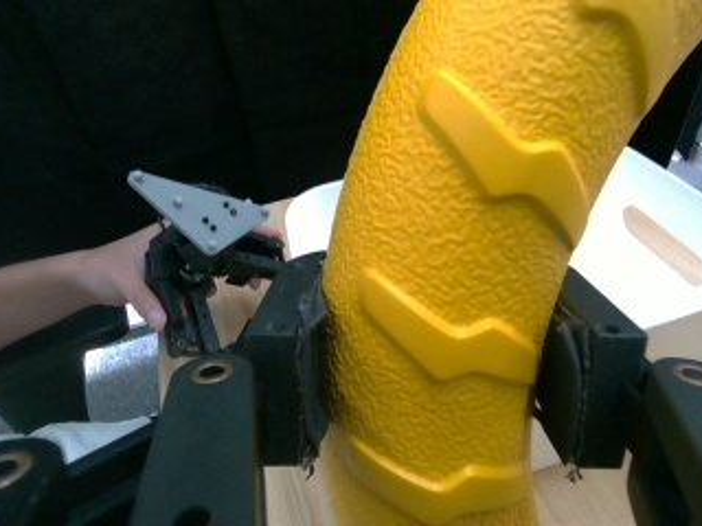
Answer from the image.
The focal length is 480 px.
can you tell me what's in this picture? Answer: a black gripper holds a curved, bumpy yellow object up close, with a hand on another black gripper with a grey plate at left, a white container behind, and a dark backdrop.
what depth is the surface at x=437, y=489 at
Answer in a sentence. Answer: In camera coordinates, the surface at x=437, y=489 has a depth of 7.6 cm.
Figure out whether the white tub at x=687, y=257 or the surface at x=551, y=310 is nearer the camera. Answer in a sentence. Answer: Between the surface at x=551, y=310 and the white tub at x=687, y=257, the lens is nearest to the surface at x=551, y=310.
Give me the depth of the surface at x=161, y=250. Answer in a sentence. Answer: Along the camera's viewing axis, the surface at x=161, y=250 is 34.5 cm out.
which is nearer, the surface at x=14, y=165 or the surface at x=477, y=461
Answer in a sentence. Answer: Of the surface at x=14, y=165 and the surface at x=477, y=461, the lower depth value goes to the surface at x=477, y=461.
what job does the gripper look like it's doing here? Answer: it seems to be picking up or holding a thick textured object near a white container.
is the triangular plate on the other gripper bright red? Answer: no, that triangular plate is grey.
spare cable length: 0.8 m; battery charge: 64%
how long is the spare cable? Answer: 0.8 m
